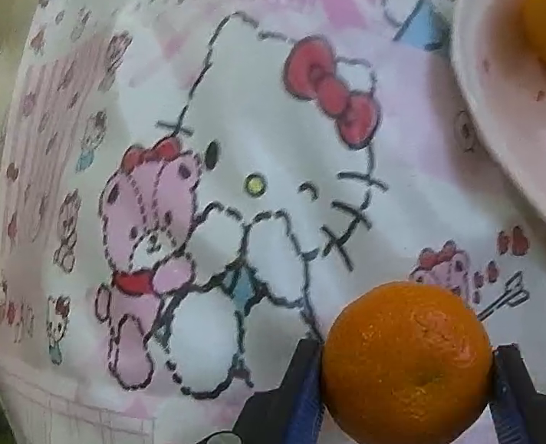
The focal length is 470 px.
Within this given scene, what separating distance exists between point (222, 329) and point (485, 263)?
0.323 ft

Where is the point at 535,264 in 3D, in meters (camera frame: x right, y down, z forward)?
(0.103, 0.017, 0.166)

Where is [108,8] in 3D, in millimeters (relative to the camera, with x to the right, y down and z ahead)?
(-87, -101, 207)

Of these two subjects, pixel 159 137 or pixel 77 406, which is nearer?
pixel 77 406

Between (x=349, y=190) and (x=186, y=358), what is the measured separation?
79 mm

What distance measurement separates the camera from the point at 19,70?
0.766 feet

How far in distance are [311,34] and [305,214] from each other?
0.074m

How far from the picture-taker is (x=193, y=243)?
0.156m

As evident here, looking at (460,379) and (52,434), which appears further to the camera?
(52,434)

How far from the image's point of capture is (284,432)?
8.4cm

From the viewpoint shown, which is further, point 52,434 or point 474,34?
point 474,34

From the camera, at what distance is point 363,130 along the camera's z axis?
170mm

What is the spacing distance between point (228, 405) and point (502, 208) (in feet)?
0.411

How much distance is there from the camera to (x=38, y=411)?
156 millimetres

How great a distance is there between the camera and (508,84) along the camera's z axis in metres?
0.200

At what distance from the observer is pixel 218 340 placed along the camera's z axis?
0.485 ft

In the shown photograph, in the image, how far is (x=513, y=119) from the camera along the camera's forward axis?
19.5 centimetres
